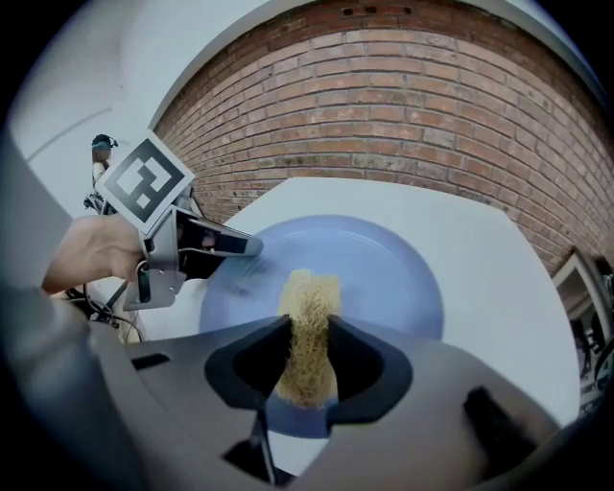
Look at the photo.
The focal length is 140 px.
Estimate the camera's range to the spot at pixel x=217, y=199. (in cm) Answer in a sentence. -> It's about 111.4cm away.
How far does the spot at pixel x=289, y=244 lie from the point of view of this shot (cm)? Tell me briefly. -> Approximately 22.7cm.
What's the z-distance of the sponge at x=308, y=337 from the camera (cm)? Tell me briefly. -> About 10.0cm.
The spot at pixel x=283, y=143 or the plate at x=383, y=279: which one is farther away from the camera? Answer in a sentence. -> I think the spot at pixel x=283, y=143.
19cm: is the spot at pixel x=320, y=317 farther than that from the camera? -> No.
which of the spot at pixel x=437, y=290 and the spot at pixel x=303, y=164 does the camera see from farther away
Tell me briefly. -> The spot at pixel x=303, y=164, I'd say.
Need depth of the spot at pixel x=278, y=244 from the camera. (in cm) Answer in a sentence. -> It's about 22.7cm away.
